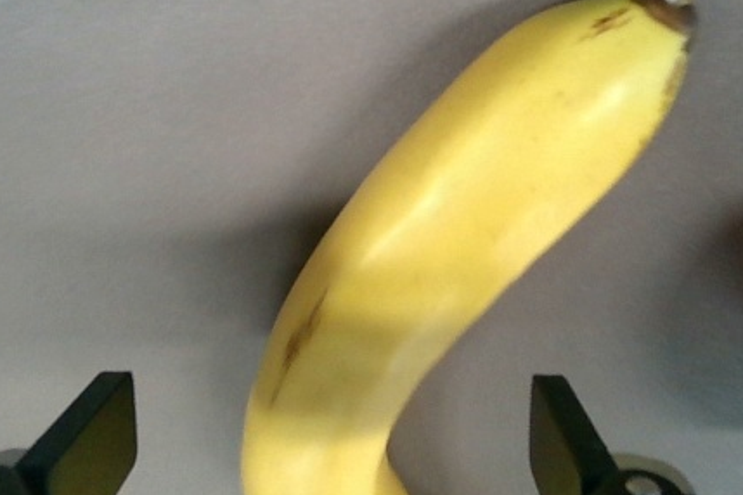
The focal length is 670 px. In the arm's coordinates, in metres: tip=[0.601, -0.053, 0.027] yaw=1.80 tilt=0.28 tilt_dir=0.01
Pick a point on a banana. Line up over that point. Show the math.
Banana: at (555, 109)
Where the gripper would land: (332, 409)
Offset right in the picture ≈ 0.046 m
Offset up in the picture ≈ 0.081 m
Picture right, in the arm's axes = (cos(yaw), sin(yaw)) = (cos(1.80), sin(1.80)) = (-0.227, 0.974)
Picture up, in the arm's axes = (-sin(yaw), cos(yaw)) = (-0.974, -0.227)
Move = offset right * picture right + offset up * picture up = 0.046 * (-0.227, 0.974) + 0.081 * (-0.974, -0.227) = (-0.089, 0.026) m
Goal = tip + move = (0.601, -0.053) + (-0.089, 0.026) = (0.512, -0.027) m
Length of the move = sqrt((-0.089)^2 + 0.026^2) = 0.093 m
Lined up before the move (within 0.02 m)? 0.093 >= 0.02, so no
